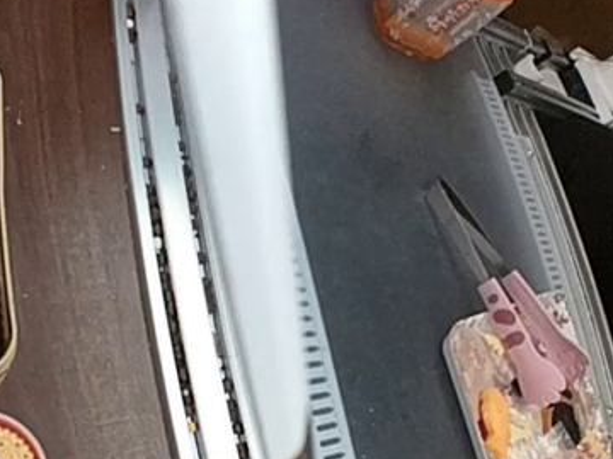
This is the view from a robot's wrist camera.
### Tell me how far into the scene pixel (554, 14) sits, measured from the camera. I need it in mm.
2435 millimetres.

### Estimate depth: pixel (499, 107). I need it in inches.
27.4 inches.

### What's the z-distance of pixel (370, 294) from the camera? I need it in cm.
44.7 centimetres.

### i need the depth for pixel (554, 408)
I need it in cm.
48.7 centimetres.

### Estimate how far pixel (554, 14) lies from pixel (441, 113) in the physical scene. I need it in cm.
227.8 centimetres.

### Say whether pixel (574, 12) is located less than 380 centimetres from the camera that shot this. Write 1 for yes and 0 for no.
1

